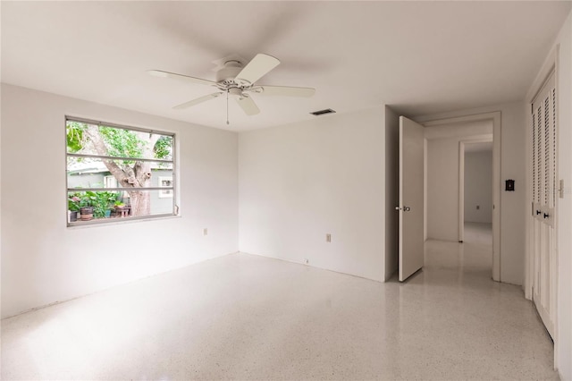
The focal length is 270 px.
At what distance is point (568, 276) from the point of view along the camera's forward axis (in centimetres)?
155

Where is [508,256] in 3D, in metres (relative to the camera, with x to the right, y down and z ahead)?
(2.69, 0.79, 3.24)

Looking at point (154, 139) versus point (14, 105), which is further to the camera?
point (154, 139)

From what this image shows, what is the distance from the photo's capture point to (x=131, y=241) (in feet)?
11.2

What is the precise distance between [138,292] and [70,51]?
2.45 m

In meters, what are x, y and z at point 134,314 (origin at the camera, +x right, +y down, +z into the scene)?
(-1.44, 1.17, 2.54)

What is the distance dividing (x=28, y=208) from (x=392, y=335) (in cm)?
354

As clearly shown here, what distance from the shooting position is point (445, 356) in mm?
1891

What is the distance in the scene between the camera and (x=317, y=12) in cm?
150

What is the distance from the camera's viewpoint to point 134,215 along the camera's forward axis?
11.8ft

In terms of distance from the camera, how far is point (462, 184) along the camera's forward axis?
18.7 feet

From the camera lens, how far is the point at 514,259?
10.5ft

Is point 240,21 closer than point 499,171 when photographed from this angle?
Yes

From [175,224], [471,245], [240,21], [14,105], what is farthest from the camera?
[471,245]

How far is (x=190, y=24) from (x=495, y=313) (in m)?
3.42

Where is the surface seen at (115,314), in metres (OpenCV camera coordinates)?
(-1.62, 1.18, 2.55)

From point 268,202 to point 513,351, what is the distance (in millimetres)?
3334

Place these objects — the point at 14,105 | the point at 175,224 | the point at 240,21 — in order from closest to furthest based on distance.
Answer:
the point at 240,21 → the point at 14,105 → the point at 175,224

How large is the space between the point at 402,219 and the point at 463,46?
77.4 inches

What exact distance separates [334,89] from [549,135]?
1.81 m

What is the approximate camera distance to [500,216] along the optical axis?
10.7ft

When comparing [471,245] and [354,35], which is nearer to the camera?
[354,35]

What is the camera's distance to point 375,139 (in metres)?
3.35
